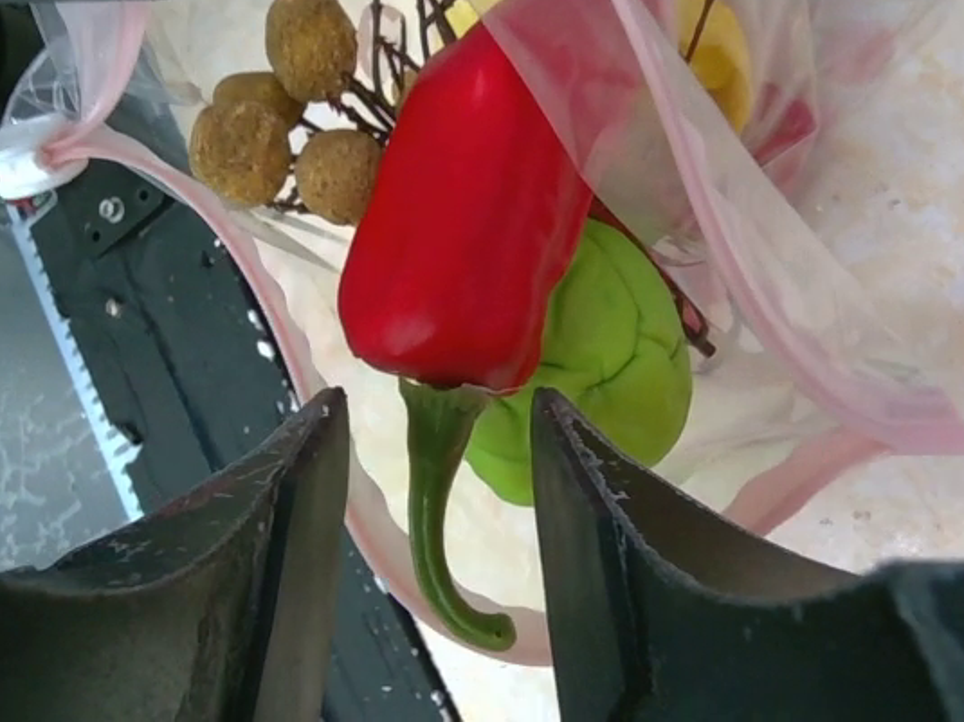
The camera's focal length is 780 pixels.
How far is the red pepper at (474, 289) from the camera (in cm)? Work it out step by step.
True size ≈ 4.0 cm
Endpoints: (346, 261), (546, 306)
Apparent size = √((546 - 346)² + (306 - 261)²) = 205 px
Distance = focal length · true size / apparent size = 780 · 4.0 / 205 = 15.2 cm
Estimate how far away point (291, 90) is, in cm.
17.2
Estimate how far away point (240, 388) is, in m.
0.397
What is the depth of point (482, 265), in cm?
14.4
